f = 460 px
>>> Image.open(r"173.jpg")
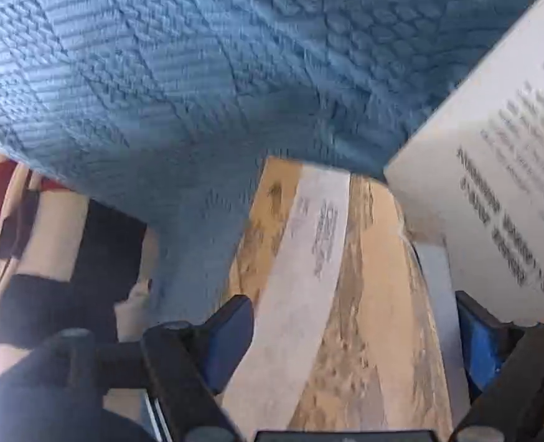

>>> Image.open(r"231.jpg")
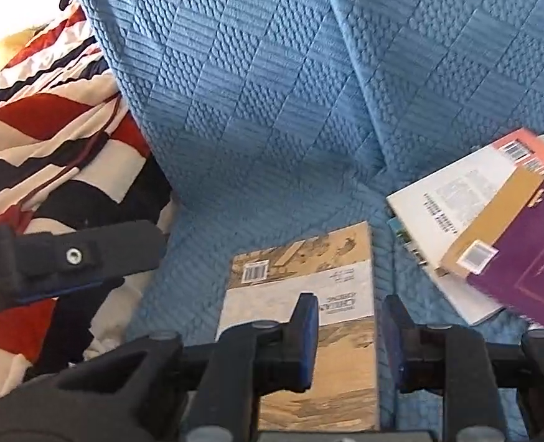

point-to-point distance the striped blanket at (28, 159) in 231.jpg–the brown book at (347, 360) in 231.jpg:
24 inches
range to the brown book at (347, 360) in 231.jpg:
17 inches
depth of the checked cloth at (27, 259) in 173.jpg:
19 inches
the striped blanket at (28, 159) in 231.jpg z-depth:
27 inches
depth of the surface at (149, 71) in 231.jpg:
25 inches
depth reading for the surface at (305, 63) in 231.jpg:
22 inches
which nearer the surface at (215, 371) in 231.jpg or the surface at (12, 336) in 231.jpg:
The surface at (215, 371) in 231.jpg
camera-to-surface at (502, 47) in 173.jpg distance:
7 inches
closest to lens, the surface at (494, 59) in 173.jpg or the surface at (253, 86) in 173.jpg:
The surface at (494, 59) in 173.jpg
